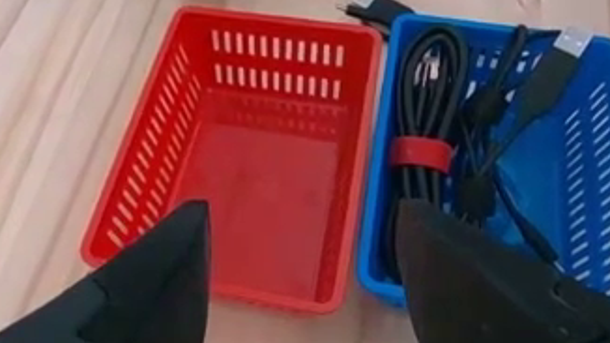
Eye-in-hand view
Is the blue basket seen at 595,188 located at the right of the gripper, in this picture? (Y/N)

Y.

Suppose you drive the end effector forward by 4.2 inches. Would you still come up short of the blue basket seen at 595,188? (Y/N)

Y.

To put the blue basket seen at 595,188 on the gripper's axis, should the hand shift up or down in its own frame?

Down.

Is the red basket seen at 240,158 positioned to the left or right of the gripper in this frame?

Left.

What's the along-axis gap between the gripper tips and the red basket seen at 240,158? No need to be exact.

Roughly 9 inches.

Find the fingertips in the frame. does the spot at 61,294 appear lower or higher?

Lower.

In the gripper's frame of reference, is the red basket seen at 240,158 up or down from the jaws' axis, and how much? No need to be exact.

Down by 3 inches.

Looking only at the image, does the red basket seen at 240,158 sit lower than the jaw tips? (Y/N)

N.

